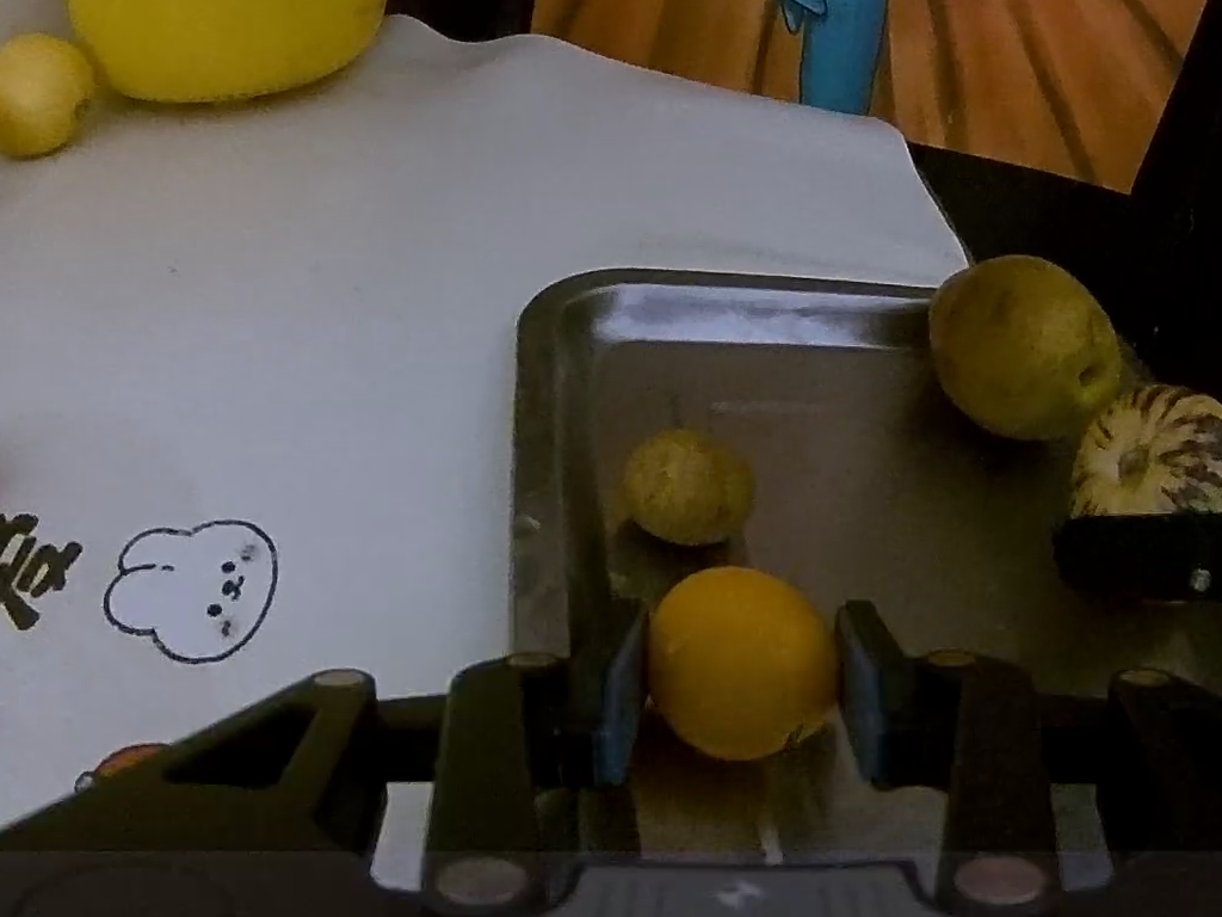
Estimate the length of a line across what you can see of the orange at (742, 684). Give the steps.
Actual size ≈ 3.4 cm
Endpoints: (742, 567), (742, 759)
Apparent size = 759 - 567 = 192 px
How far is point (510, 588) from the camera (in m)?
0.168
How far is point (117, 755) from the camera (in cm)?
12.4
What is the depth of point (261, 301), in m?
0.243
